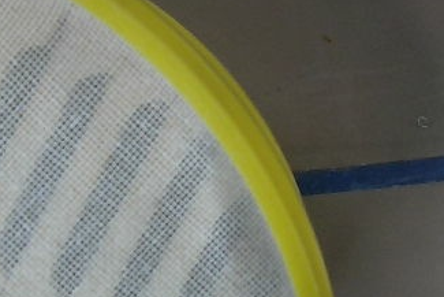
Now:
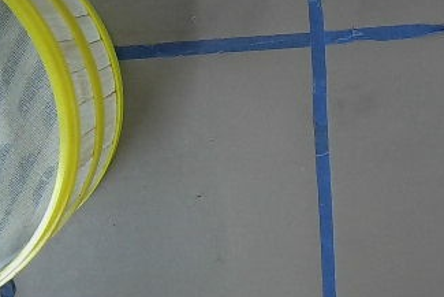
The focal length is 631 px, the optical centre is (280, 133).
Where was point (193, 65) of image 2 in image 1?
[419, 199]
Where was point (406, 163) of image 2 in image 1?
out of view
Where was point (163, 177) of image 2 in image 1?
out of view
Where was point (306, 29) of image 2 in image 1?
out of view
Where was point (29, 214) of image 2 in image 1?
out of view
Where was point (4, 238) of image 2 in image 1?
out of view
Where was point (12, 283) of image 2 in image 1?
out of view
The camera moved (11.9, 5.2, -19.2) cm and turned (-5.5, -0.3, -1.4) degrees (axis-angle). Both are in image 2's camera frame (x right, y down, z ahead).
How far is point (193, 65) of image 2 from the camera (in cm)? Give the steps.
In image 1: (419, 199)
Lens distortion: small
Corrected for the turn = (419, 199) rotated by (5.5, 0.3, 1.4) degrees = (421, 142)
Shift in x = 421 - 193 = 228 px
Pixels from centre = 421 - 280 = 141 px
Depth = (focal length * move right - pixels from centre * move ahead) / shift = (631 * 11.9 - 141 * (-19.2)) / 228 = (7508.9 - (-2707.2)) / 228 = 10216.1 / 228 = 44.8 cm
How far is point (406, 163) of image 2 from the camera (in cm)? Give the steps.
In image 1: out of view, so can't triangulate
Depth by eye: about 46.6 cm
